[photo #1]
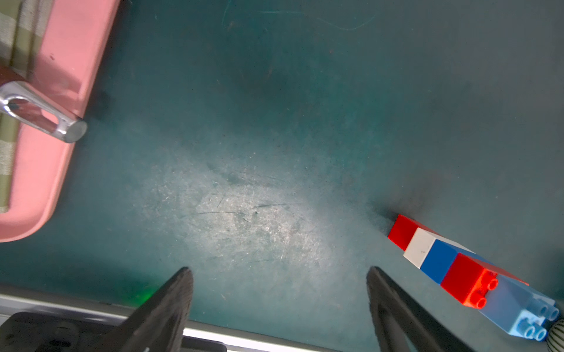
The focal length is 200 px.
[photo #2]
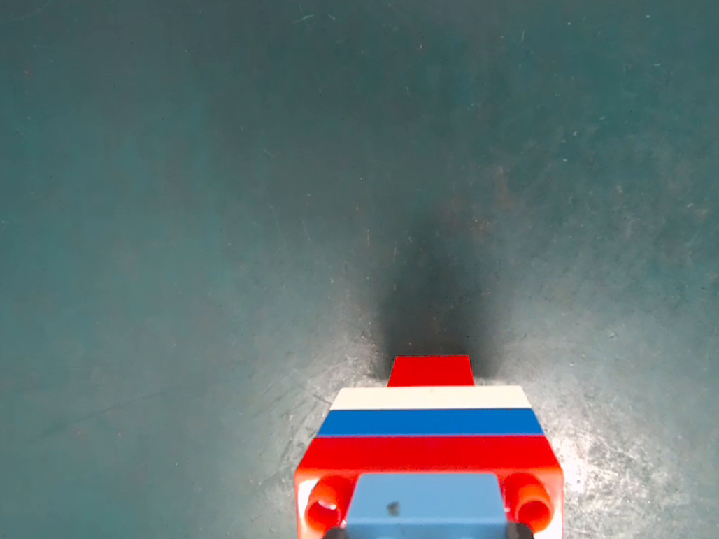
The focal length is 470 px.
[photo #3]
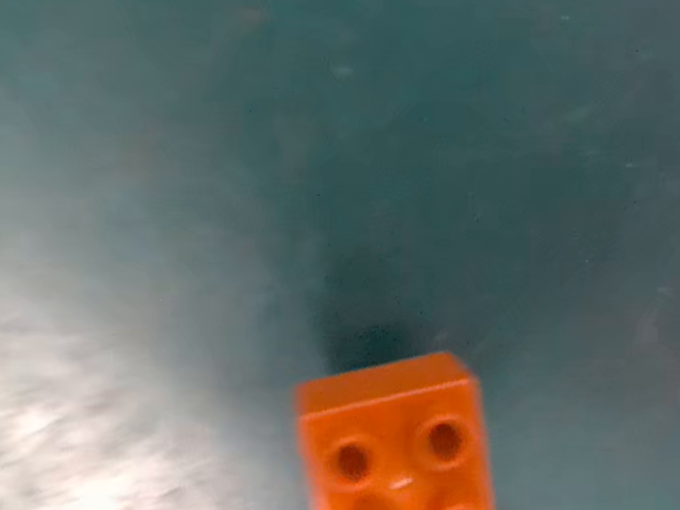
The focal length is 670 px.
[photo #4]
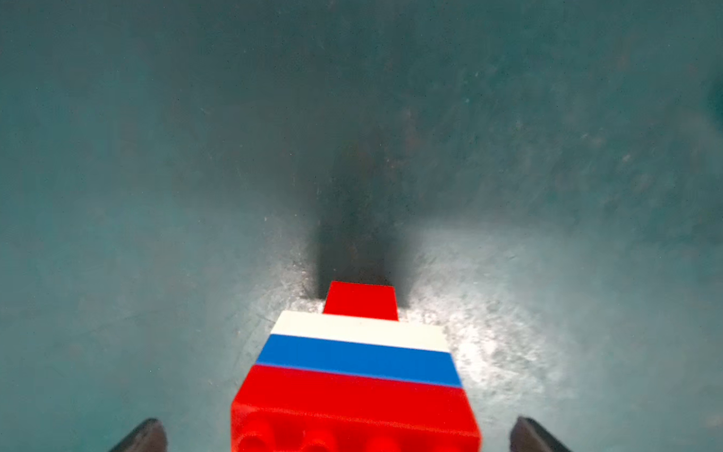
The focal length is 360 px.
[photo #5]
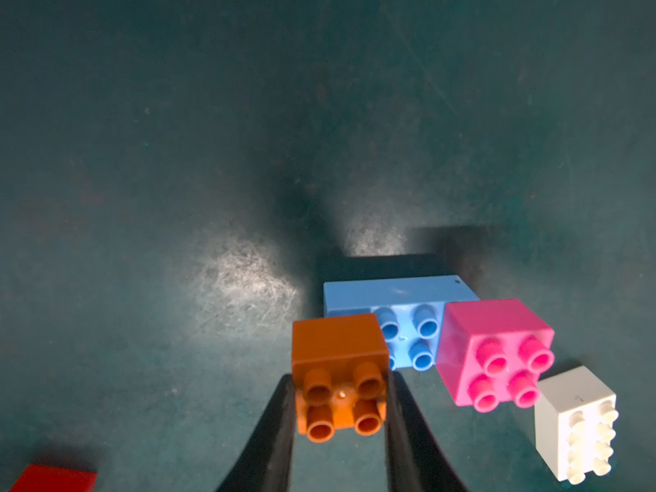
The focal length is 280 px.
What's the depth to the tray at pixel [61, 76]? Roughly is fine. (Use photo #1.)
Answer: 5 inches
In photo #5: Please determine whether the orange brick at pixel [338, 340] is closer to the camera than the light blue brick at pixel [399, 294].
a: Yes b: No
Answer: a: Yes
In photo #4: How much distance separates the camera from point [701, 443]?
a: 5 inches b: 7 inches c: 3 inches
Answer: b: 7 inches
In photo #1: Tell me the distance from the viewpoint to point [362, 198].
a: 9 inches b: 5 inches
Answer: a: 9 inches
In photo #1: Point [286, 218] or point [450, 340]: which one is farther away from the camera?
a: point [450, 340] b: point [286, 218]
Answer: b: point [286, 218]
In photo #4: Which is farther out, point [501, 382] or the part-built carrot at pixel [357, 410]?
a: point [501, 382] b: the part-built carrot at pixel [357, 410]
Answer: a: point [501, 382]
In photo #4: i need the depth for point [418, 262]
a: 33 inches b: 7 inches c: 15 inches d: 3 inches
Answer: b: 7 inches
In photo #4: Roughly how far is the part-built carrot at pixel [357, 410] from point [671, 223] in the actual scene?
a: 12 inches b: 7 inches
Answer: b: 7 inches
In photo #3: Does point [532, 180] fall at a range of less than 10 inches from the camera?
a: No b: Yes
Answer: b: Yes
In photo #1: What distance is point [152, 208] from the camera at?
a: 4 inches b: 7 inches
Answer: b: 7 inches
